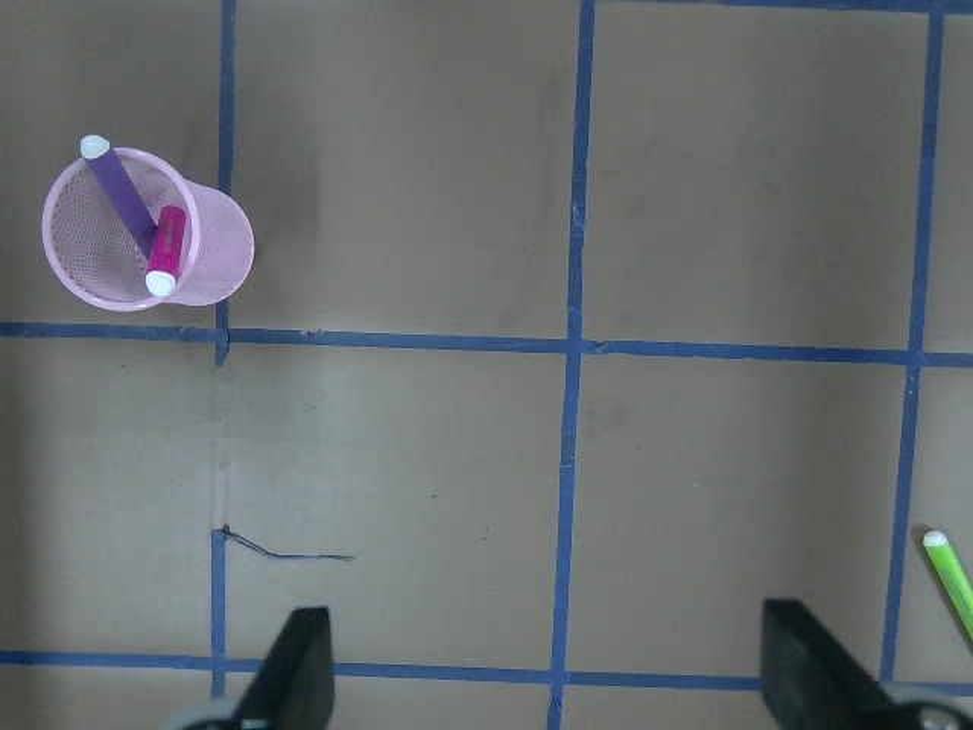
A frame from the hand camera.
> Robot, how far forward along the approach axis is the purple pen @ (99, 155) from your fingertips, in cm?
22.0
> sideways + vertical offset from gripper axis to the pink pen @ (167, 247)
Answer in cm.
left: 19.4 / up: 9.7
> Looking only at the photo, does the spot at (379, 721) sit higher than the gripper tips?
no
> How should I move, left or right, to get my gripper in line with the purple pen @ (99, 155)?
left
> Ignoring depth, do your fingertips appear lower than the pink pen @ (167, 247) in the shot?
yes
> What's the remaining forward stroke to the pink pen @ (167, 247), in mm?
250
